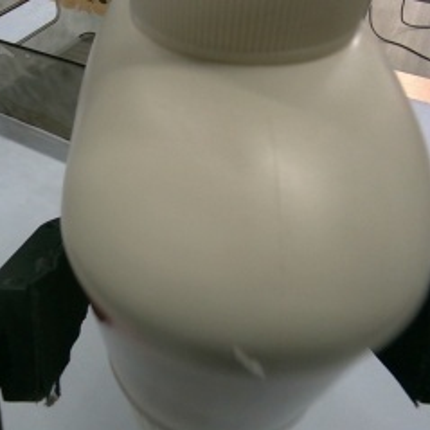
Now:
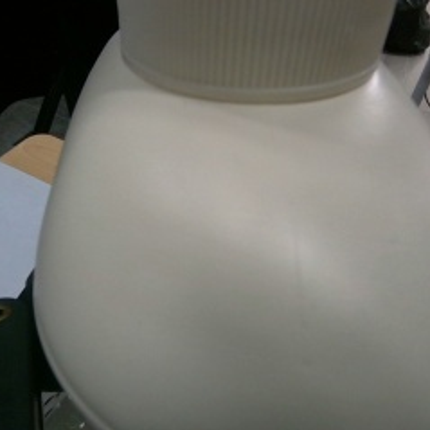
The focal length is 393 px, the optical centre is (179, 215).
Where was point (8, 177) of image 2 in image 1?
out of view
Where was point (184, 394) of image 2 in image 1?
out of view
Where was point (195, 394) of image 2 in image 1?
out of view
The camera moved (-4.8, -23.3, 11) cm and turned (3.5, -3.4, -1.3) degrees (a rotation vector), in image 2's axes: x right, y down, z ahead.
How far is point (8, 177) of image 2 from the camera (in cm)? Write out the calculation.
Match in image 1: out of view, so can't triangulate
Depth ≈ 43.1 cm
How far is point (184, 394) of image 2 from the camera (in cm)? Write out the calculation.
Match in image 1: out of view, so can't triangulate
Depth ≈ 5.7 cm
